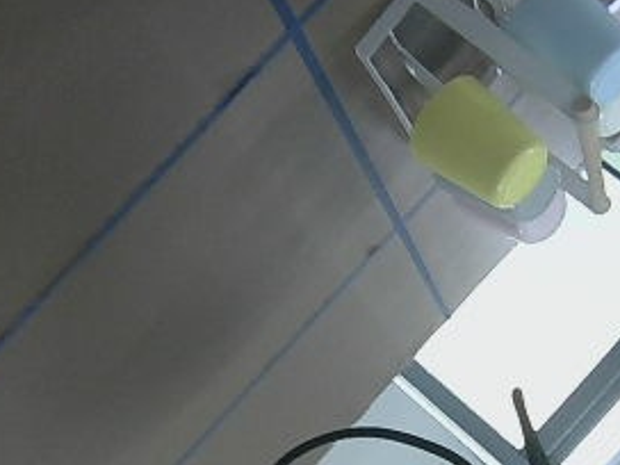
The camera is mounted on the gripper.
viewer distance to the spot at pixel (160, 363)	90.0 centimetres.
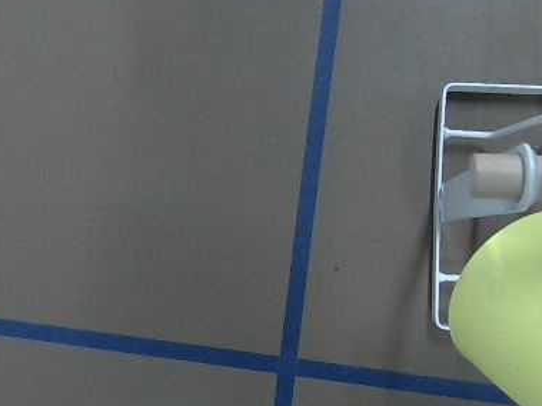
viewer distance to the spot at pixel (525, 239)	24.6 centimetres.
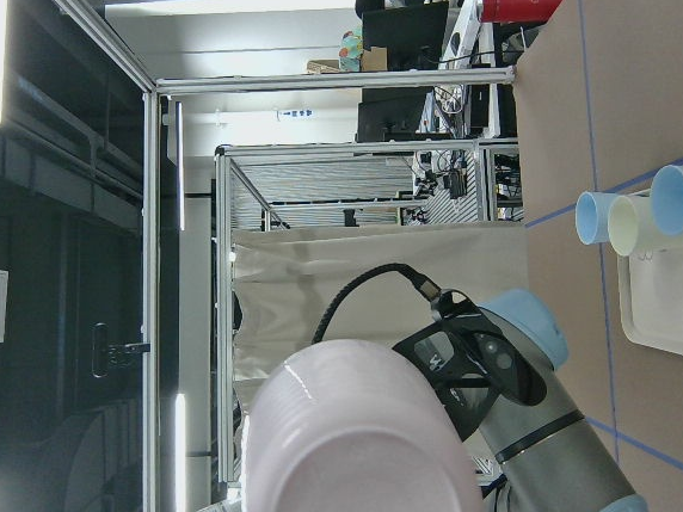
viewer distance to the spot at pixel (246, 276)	191.5 centimetres.
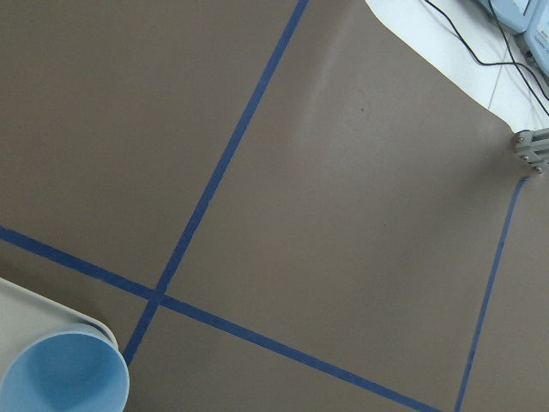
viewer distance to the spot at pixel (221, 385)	37.8 centimetres.
